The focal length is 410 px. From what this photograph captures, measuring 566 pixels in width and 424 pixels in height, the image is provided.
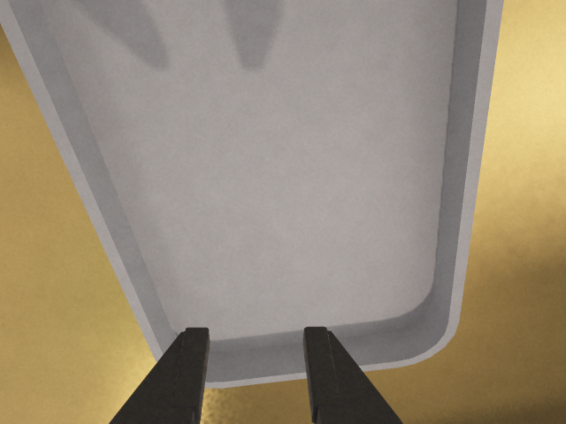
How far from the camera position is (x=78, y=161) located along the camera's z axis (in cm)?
17.6

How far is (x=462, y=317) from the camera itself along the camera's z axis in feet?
0.916

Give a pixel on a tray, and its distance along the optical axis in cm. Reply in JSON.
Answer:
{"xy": [272, 164], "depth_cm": 20.8}

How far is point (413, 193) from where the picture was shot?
0.221m

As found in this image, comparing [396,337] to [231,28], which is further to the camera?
[396,337]

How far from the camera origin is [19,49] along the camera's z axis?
15.1cm

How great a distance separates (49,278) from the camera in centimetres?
24.3

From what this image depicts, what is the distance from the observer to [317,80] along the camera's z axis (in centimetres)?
18.7

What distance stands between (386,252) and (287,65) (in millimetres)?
122

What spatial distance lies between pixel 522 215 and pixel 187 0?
0.208m

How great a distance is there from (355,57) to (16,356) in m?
0.291

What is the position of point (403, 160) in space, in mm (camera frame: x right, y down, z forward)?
(62, -26, 211)

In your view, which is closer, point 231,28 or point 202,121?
point 231,28

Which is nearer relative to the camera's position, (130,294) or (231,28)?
(231,28)

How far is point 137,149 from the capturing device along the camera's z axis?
20.0cm

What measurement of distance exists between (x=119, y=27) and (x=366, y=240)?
0.164 metres

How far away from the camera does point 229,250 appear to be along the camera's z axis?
0.235 meters

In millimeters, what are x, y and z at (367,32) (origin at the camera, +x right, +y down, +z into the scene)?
(36, -77, 177)
